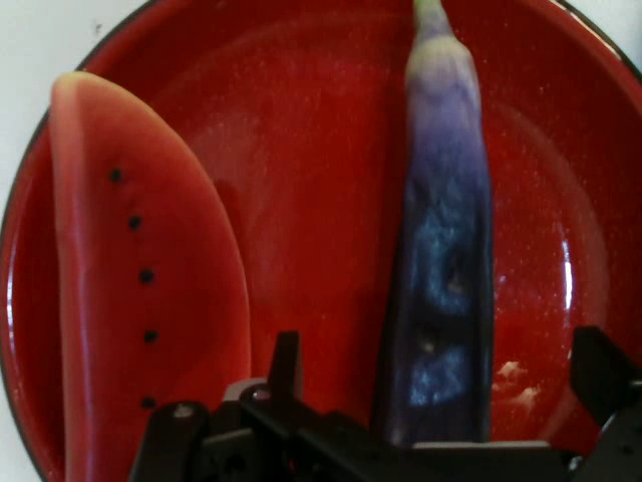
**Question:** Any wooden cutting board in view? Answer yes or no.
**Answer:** no

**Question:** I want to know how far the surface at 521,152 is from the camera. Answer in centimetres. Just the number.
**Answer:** 23.4

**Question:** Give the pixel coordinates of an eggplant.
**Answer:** 445,251

